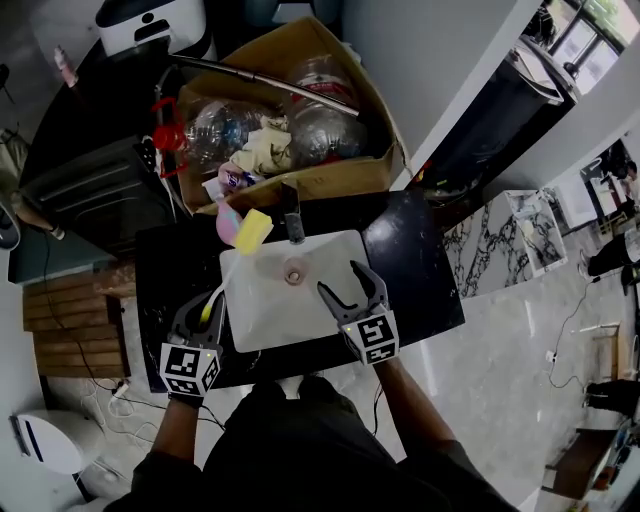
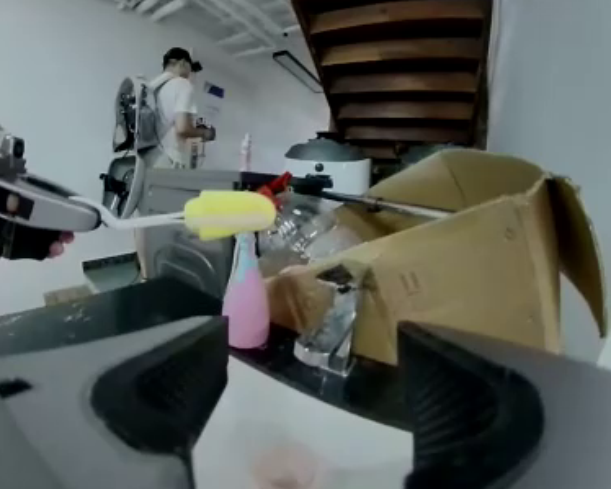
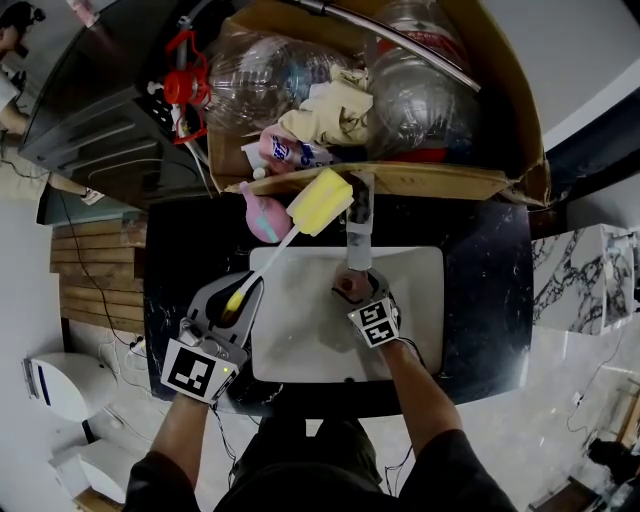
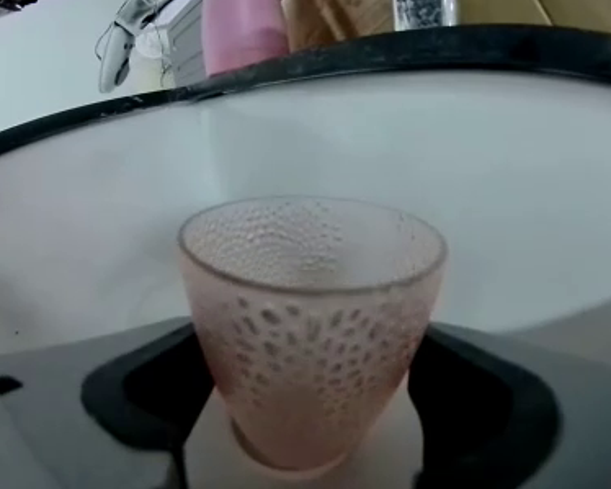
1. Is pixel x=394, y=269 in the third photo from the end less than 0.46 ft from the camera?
no
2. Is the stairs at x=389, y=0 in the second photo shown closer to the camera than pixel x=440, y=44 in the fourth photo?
no
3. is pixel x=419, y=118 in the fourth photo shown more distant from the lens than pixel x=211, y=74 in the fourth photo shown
no
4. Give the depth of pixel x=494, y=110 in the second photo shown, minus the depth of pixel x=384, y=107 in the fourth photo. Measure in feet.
4.2
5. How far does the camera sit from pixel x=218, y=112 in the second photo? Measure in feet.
7.7
